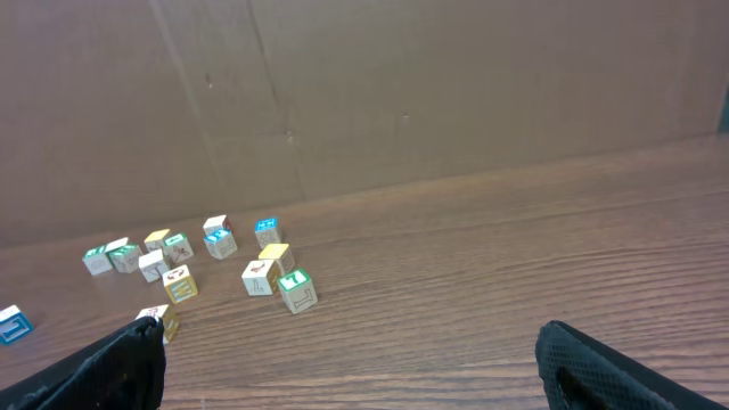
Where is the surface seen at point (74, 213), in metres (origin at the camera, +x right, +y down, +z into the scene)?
(-0.559, 0.020, 0.714)

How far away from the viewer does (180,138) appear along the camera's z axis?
0.624m

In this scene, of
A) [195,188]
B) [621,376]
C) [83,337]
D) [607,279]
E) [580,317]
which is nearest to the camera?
[621,376]

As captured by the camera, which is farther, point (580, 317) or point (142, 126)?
point (142, 126)

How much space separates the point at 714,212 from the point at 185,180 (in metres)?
0.751

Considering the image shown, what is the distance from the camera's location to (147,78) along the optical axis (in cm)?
58.3

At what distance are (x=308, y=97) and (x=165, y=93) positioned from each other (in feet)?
0.763

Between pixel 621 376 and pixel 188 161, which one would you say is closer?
pixel 621 376

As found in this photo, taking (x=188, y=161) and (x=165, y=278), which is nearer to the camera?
(x=165, y=278)

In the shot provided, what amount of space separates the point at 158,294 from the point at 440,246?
363 millimetres

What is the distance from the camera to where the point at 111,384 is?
69 mm

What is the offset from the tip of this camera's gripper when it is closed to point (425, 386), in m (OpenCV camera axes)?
(0.050, 0.106, 0.188)

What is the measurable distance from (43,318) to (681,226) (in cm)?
77.3

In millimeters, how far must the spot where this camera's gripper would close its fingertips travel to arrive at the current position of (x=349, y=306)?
296

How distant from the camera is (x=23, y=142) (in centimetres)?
65.5

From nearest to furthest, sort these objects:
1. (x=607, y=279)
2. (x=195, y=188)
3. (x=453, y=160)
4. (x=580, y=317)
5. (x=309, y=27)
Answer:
(x=580, y=317)
(x=607, y=279)
(x=309, y=27)
(x=453, y=160)
(x=195, y=188)

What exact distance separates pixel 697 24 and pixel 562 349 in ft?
2.131

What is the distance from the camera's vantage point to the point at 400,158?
61.2 cm

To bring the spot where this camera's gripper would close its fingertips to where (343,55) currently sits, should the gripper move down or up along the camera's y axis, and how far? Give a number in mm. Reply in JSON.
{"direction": "up", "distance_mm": 255}

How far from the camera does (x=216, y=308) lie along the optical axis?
0.425 meters

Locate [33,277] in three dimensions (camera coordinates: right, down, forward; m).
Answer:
(-0.534, 0.120, 0.596)

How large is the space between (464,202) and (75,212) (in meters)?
0.727

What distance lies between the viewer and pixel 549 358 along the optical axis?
93 mm

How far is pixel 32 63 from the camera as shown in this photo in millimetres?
588

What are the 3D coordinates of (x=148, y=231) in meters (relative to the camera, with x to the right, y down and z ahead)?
(-0.390, 0.052, 0.674)

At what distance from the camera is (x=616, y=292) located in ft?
1.076

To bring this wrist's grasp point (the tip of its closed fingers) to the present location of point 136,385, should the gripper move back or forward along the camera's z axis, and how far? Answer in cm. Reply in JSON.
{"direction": "back", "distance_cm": 1.7}
